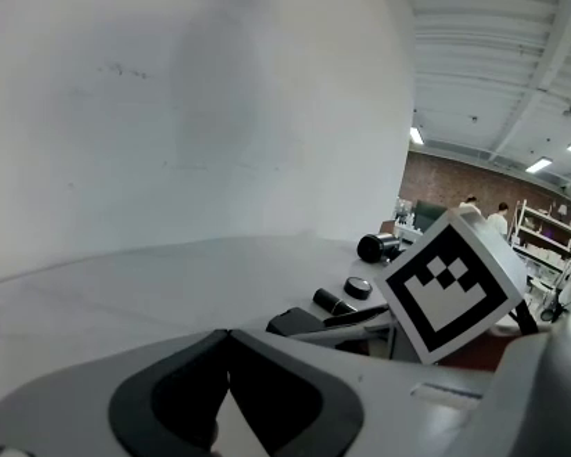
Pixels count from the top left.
Depth reading at the point at (x=319, y=171)?

I'd say 69.1 cm.

Checking: how far is the point at (x=241, y=128) from my camera right now?

Around 41.8 cm.

Where along the depth axis is the point at (x=157, y=248), counting from the camera?

Around 34.4 cm.

For my depth test, please say which of the point at (x=240, y=222) and the point at (x=129, y=161) is the farther object.

The point at (x=240, y=222) is farther.

